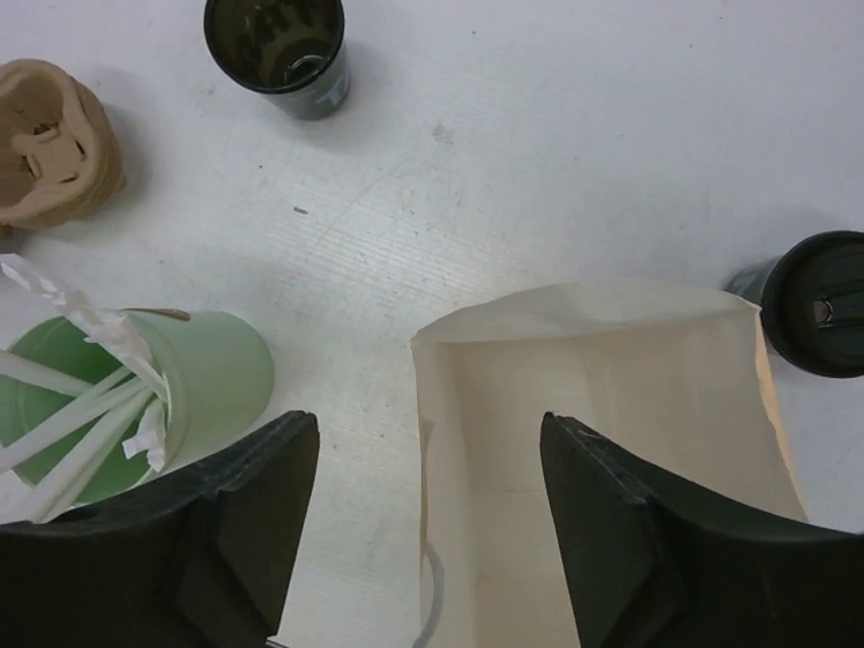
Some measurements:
1. Along the gripper's pointing direction, how far is the fingertip plane from the black lid near 814,290? No need to be exact. Use a full sentence.
Projected onto the approach axis, the distance from the fingertips to the black lid near 814,290 comes to 0.13 meters.
2. sideways offset the paper bag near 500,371 vs gripper
No need to be exact. Use a full sentence.
The arm's lateral step to align the jaws with the paper bag is 0.06 meters right.
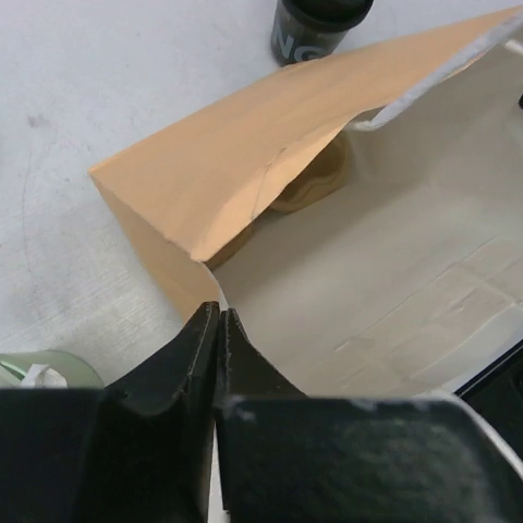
3. Along the gripper's pointing direction, how far is the fingertip plane from the black lid near 320,21? No need to be exact. Use a full sentence.
Projected onto the approach axis, the distance from the fingertips to the black lid near 320,21 comes to 0.32 meters.
4. sideways offset the black lid near 320,21 vs gripper
No need to be exact. Use a full sentence.
The arm's lateral step to align the jaws with the black lid near 320,21 is 0.08 meters right.
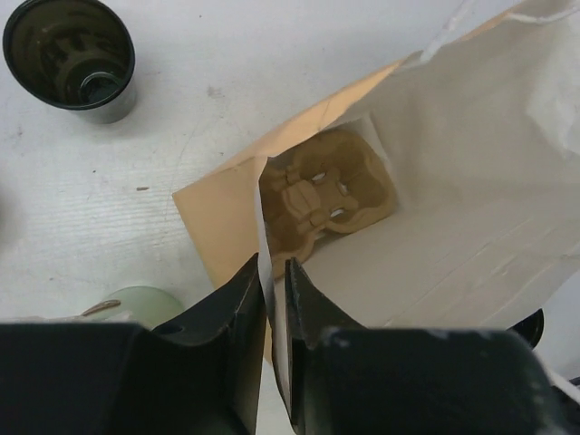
5. Along the gripper's pointing direction, how far is the fingertip plane from the brown cup carrier? No need to be exact. Use a full sentence.
Projected onto the approach axis, the distance from the fingertips to the brown cup carrier comes to 0.17 meters.
6. sideways offset the brown cup carrier vs gripper
No need to be exact. Use a full sentence.
The arm's lateral step to align the jaws with the brown cup carrier is 0.05 meters right.
